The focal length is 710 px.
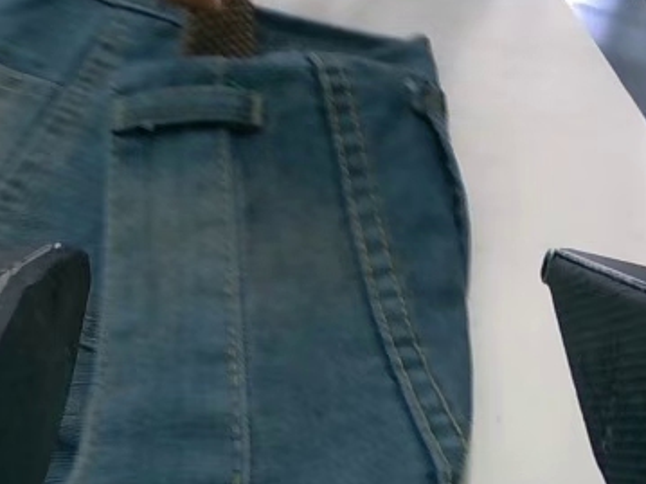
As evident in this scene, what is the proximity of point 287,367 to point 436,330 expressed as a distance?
0.149 ft

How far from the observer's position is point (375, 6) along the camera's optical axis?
1.035ft

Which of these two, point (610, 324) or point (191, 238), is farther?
point (191, 238)

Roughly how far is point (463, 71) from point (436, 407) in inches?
6.23

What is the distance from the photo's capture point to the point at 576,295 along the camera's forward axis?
9.7cm

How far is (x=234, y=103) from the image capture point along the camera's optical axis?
9.42 inches

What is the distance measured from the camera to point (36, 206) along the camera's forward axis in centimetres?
21.9

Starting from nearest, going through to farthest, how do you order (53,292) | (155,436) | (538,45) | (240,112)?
1. (53,292)
2. (155,436)
3. (240,112)
4. (538,45)

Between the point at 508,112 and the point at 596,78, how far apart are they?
4.9cm

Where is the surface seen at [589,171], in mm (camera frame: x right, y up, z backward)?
(98, 26, -269)

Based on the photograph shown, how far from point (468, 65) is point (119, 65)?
0.141m

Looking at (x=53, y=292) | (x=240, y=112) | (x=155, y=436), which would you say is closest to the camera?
(x=53, y=292)

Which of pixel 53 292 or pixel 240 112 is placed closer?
pixel 53 292

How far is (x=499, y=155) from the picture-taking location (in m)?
0.268

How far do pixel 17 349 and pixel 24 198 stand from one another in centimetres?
16.5

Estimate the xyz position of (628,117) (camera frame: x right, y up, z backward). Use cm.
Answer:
(12.2, 5.0, -29.1)

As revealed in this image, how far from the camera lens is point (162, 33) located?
0.893ft

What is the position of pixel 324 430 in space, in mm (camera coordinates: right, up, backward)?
(0, -48, -181)

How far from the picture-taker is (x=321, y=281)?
0.693ft

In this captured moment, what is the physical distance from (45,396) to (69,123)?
7.09 inches

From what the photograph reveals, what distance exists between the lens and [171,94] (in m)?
0.241

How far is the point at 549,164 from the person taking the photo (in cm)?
26.9
